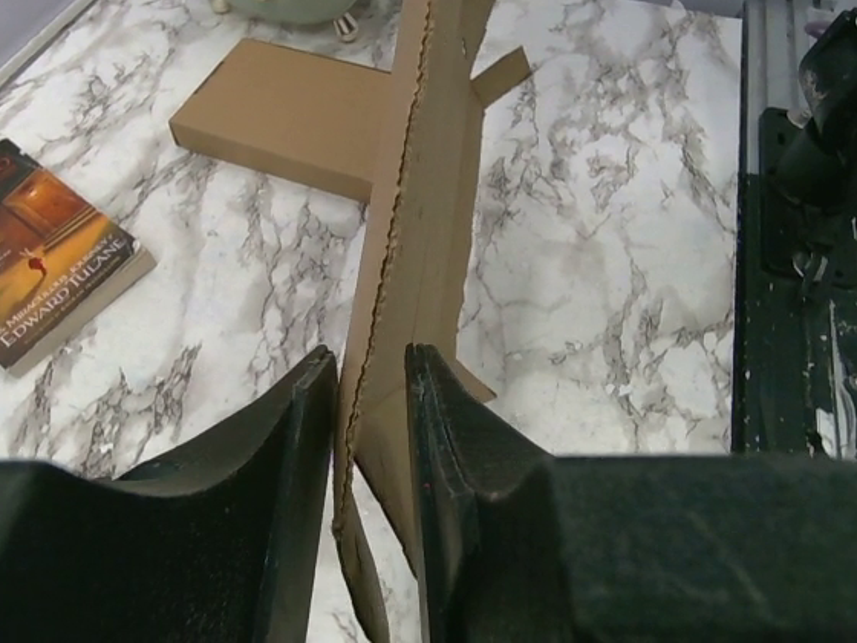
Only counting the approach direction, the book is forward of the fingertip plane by 24.2 cm.
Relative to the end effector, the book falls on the left.
